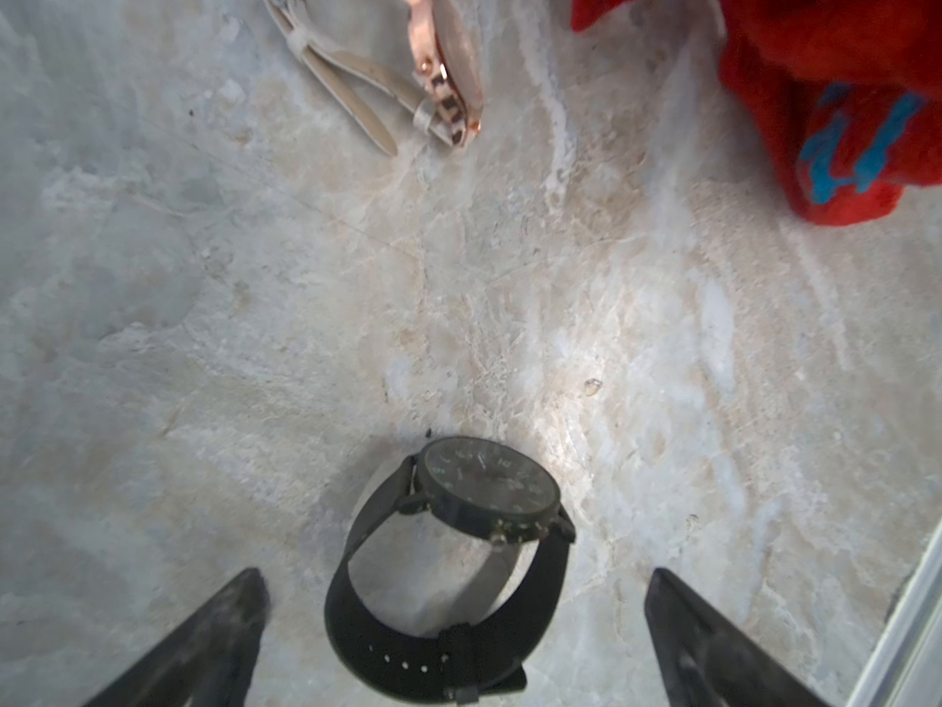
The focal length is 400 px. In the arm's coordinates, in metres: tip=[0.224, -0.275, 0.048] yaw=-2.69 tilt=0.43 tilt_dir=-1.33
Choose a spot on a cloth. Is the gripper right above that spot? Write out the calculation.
Cloth: at (829, 96)
Going straight down, the gripper lands at: (448, 517)
Offset right in the image: about 0.106 m
Offset up in the image: about 0.118 m
Image right, in the arm's axes = (cos(yaw), sin(yaw)) = (cos(-2.69), sin(-2.69)) = (-0.900, -0.436)
Image up, in the arm's axes = (-sin(yaw), cos(yaw)) = (0.436, -0.900)
Move = offset right * image right + offset up * image up = 0.106 * (-0.900, -0.436) + 0.118 * (0.436, -0.900) = (-0.044, -0.152) m
Target = tip + move = (0.224, -0.275) + (-0.044, -0.152) = (0.180, -0.427) m
Distance to move = sqrt((-0.044)^2 + (-0.152)^2) = 0.158 m
Lined up (within 0.02 m)? 0.158 >= 0.02, so no
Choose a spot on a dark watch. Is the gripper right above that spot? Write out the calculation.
Dark watch: at (468, 479)
Going straight down, the gripper lands at: (448, 517)
Offset right in the image: about 0.004 m
Offset up in the image: about 0.019 m
Image right, in the arm's axes = (cos(yaw), sin(yaw)) = (cos(-2.69), sin(-2.69)) = (-0.900, -0.436)
Image up, in the arm's axes = (-sin(yaw), cos(yaw)) = (0.436, -0.900)
Move = offset right * image right + offset up * image up = 0.004 * (-0.900, -0.436) + 0.019 * (0.436, -0.900) = (0.005, -0.019) m
Target = tip + move = (0.224, -0.275) + (0.005, -0.019) = (0.229, -0.294) m
Distance to move = sqrt(0.005^2 + (-0.019)^2) = 0.01965 m
Lined up (within 0.02 m)? 0.01965 < 0.02, so yes
